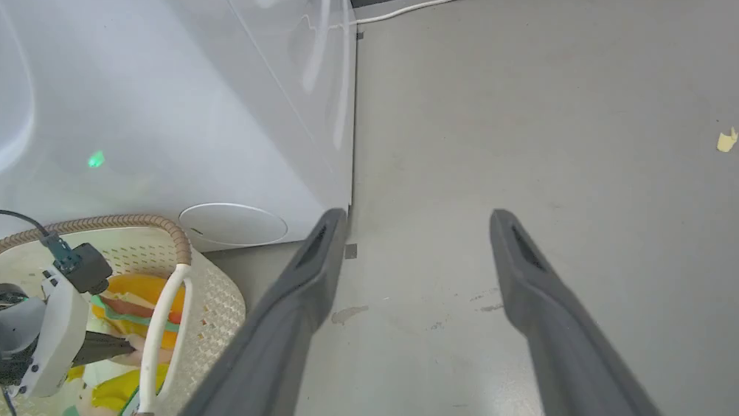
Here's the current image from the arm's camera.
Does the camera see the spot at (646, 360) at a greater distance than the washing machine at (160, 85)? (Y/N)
Y.
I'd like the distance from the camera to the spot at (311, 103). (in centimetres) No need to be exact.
39 cm.
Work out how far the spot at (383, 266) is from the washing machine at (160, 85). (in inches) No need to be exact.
12 in.
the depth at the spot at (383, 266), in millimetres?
462 mm.
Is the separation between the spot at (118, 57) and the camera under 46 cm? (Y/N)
Y.
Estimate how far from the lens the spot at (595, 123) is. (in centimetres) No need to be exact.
48 cm.
